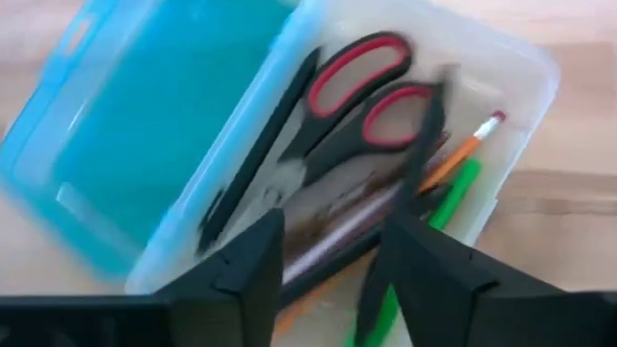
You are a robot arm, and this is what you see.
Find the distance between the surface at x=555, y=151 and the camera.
7.0 in
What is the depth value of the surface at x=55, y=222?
9.5 in
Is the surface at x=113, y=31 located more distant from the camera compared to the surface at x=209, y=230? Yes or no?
yes
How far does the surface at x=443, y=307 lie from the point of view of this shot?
2.7 in
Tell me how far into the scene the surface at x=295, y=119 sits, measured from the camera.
8.1 in
